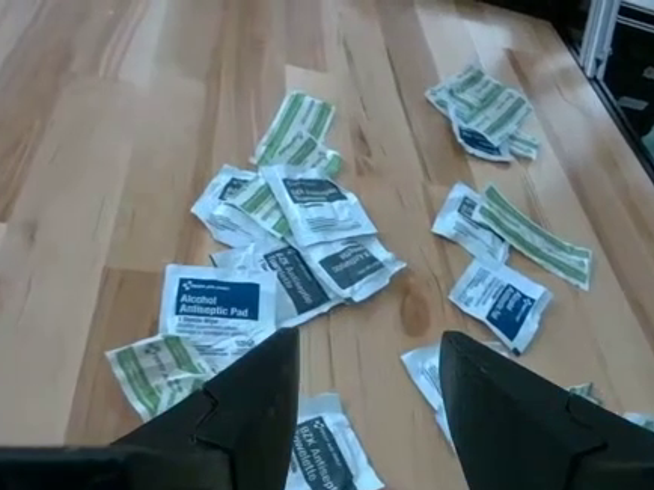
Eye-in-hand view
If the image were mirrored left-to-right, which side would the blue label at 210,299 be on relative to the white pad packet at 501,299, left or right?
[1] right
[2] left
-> 1
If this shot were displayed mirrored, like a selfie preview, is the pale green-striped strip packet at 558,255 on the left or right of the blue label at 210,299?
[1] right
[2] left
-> 2
